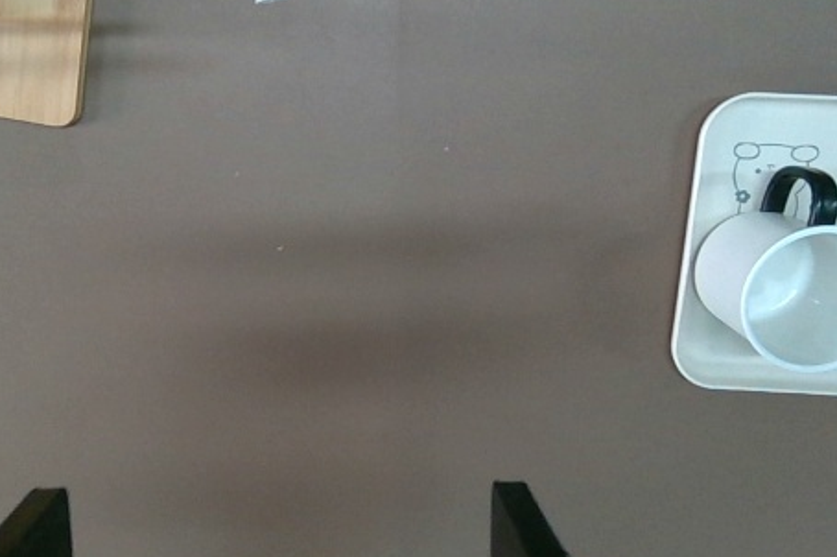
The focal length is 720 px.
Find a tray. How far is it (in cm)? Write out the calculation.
Location: (703, 168)
Edges: (791, 391), (801, 94)
Size in the image = √((801 - 791)² + (391 - 94)²) = 297 px
True size ≈ 22.2 cm
Distance from the camera = focal length · true size / size in the image = 720 · 22.2 / 297 = 53.8 cm
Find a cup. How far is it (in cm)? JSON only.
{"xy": [797, 299], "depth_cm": 52.5}
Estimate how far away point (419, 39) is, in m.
0.507
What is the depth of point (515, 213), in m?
0.527
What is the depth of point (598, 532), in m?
0.571
